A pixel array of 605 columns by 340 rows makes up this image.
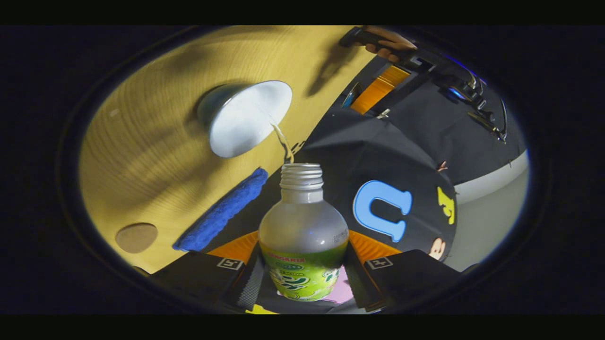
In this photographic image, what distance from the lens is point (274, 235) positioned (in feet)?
0.268

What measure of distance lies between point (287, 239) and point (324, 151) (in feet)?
1.885

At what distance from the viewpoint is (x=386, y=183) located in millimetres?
547

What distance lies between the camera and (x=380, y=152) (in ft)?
1.874

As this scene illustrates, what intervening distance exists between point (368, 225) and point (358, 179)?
0.707 feet

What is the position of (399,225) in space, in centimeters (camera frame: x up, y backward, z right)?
(-24.1, -49.8, 39.8)

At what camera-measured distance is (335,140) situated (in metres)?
0.624

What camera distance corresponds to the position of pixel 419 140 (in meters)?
0.534

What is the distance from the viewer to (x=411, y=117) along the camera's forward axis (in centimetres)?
55.2

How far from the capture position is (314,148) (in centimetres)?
63.6

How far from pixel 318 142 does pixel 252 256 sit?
603mm

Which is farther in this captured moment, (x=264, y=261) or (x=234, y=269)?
(x=264, y=261)

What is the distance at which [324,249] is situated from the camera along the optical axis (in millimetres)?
78

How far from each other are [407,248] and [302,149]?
2.290 feet

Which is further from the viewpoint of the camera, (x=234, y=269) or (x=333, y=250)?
(x=333, y=250)

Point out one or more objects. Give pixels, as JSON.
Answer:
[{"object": "water bottle", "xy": [303, 241]}]

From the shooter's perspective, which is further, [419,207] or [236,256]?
[419,207]

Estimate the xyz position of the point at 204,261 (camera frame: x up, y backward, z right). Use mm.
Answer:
(-59, -60, -58)
